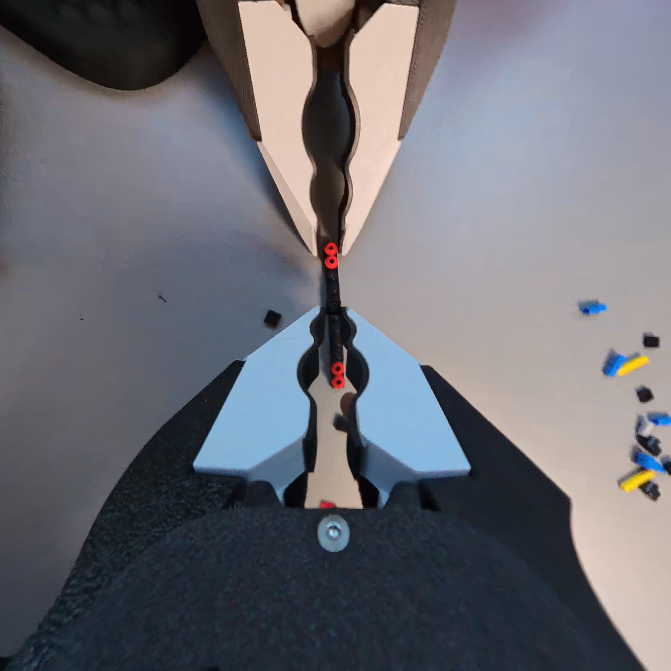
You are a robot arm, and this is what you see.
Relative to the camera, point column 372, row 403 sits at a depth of 8.0 centimetres.
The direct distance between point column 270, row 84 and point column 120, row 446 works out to 19.9 centimetres.
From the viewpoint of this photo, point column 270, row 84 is 11.2 centimetres away.
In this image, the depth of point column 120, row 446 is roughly 16.3 centimetres.
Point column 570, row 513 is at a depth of 18.4 centimetres.
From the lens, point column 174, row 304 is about 16.8 centimetres away.
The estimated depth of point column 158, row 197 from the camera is 16.9 centimetres.
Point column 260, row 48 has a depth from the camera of 10.5 centimetres.
